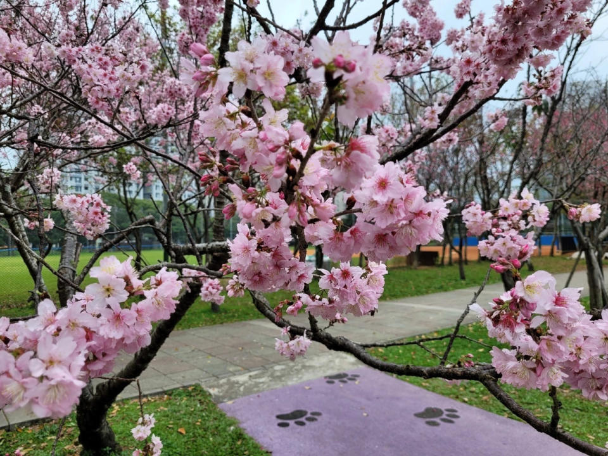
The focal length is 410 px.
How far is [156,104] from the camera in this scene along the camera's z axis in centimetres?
861

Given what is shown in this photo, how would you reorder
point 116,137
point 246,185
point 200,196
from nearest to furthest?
point 246,185 → point 200,196 → point 116,137

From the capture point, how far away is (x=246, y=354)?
6121 millimetres

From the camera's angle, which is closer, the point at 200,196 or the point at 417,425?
the point at 200,196

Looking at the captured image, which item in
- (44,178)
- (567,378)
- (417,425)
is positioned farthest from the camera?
(44,178)

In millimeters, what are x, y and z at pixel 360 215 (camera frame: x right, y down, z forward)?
(156, -34, 1134)

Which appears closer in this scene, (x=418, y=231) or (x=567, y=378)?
(x=418, y=231)

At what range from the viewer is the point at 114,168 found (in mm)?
7605

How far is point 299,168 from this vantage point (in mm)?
954

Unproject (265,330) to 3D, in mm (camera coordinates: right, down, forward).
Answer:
(-717, 1915, 7648)

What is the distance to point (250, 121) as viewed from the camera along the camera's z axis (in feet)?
3.58

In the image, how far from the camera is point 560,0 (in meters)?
1.95

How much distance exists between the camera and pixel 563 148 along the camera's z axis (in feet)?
21.3

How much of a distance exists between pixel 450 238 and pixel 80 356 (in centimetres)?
1447

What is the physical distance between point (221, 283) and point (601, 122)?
7439mm

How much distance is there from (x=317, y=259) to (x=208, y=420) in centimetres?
683

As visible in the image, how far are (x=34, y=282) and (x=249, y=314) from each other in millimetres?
6821

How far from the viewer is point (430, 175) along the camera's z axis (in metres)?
15.7

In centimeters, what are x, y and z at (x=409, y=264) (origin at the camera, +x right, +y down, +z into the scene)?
(496, 171, 1922)

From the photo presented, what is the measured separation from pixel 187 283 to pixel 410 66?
13.0 feet

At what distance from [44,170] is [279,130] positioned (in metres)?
4.90

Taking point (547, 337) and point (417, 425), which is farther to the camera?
point (417, 425)

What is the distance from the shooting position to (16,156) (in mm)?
4641
